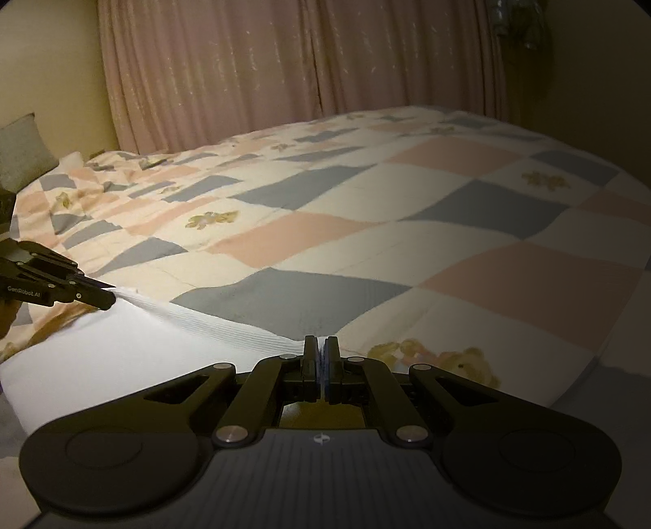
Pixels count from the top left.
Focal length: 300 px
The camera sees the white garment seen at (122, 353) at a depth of 0.18 metres.
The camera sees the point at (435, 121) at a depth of 0.92 metres.
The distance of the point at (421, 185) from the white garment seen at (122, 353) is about 0.38 metres.
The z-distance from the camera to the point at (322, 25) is 1.36 metres.
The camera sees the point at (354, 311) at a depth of 0.20 metres.
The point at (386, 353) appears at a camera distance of 0.17 metres.
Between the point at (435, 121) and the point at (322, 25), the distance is 1.16 metres.
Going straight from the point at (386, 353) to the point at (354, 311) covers 0.04 metres.
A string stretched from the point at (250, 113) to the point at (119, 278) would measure 1.80 metres.
